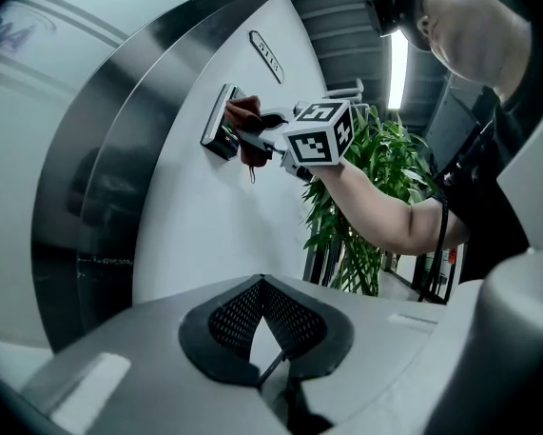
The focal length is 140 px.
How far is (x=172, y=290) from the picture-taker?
0.235m

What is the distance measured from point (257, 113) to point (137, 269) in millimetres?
344

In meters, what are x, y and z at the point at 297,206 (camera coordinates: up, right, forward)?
(0.059, 0.133, 0.737)

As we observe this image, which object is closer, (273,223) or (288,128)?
(288,128)

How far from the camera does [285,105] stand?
56.6cm

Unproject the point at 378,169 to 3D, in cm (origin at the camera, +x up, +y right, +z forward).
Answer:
(20.0, 47.0, 53.3)

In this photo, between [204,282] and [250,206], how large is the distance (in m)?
0.241

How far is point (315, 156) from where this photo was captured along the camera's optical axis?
0.601 feet

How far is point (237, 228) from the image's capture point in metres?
0.385

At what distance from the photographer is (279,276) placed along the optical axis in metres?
0.634

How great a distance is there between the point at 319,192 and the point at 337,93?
2.133 meters

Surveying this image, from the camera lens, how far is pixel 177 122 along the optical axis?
0.209m

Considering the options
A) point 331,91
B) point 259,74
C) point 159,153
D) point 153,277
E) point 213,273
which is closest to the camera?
point 159,153

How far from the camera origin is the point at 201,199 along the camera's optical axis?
282 mm

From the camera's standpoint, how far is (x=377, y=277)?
1.862ft

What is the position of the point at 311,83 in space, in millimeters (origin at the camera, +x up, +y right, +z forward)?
(1203, 382, 970)

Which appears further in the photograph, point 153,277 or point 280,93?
point 280,93

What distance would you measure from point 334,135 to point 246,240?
35.2cm

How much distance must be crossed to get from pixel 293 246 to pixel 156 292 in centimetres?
62.8

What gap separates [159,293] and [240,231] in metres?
0.244

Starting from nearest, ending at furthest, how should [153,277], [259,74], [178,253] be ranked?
1. [153,277]
2. [178,253]
3. [259,74]

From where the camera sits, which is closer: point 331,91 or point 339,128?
point 339,128

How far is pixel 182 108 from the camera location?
8.24 inches
